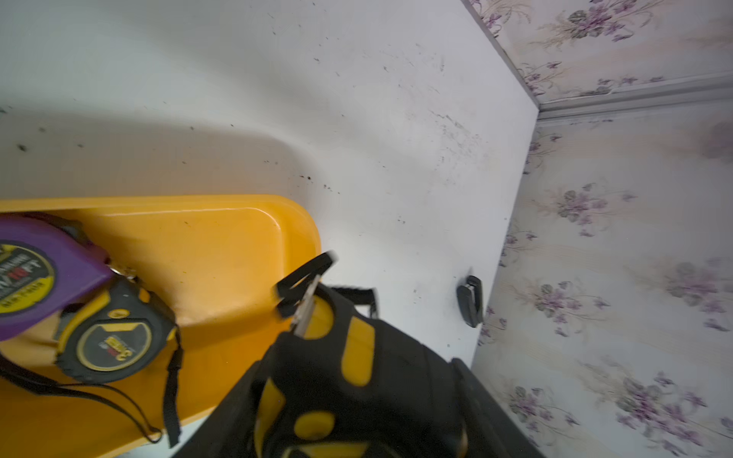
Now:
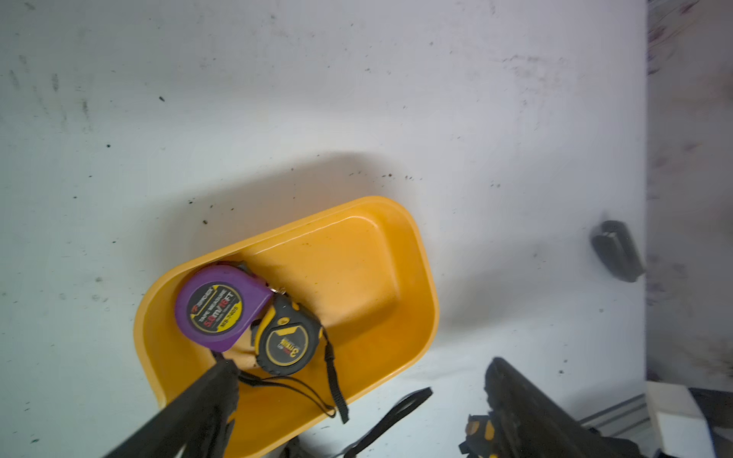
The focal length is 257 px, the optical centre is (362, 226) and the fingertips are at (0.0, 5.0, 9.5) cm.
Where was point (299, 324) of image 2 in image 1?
[142, 320]
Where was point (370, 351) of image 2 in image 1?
[231, 360]
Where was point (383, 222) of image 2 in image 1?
[287, 225]
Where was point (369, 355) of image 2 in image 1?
[228, 365]
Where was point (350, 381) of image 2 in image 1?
[195, 398]
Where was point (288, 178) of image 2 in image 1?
[182, 135]
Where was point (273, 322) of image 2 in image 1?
[101, 313]
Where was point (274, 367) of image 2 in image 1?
[84, 371]
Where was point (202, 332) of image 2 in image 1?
out of view
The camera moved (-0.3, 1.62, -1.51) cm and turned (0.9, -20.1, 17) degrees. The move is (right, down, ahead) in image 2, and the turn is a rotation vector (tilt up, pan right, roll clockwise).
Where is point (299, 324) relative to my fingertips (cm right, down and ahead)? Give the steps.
Same point in image 1: (142, 320)
Lens distortion: small, but non-square pixels can throw off triangulation
Estimated depth ~ 24.9 cm
Right of the camera ~ -6.1 cm
Down from the camera ~ 8.9 cm
From the fingertips = (right, down, depth) - fingertips = (-6.1, 8.9, 24.9) - (0.0, 5.0, 9.5) = (-6.1, 3.9, 15.4) cm
Between the fingers? no
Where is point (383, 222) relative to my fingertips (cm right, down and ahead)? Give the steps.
Same point in image 1: (287, 225)
Lens distortion: small
Corrected for the turn = (287, 225) rotated by (-0.9, 20.1, -17) degrees = (381, 237)
Shift in y = 237 - 222 = 15 px
Pixels from centre = 237 - 226 = 11 px
Depth = (focal length * move down - pixels from centre * move ahead) / shift = (257 * 1.62 - 11 * (-1.51)) / 15 = (416.34 - (-16.61)) / 15 = 432.95 / 15 = 28.9 cm
Right of the camera = (x - centre x) * depth / focal length = (383 - 362) * 28.9 / 257 = 2.4 cm
Down from the camera = (y - centre y) * depth / focal length = (222 - 226) * 28.9 / 257 = -0.4 cm
From the fingertips = (right, down, depth) - fingertips = (2.4, -0.4, 28.9) - (0.0, 5.0, 9.5) = (2.4, -5.4, 19.4) cm
Between the fingers? no
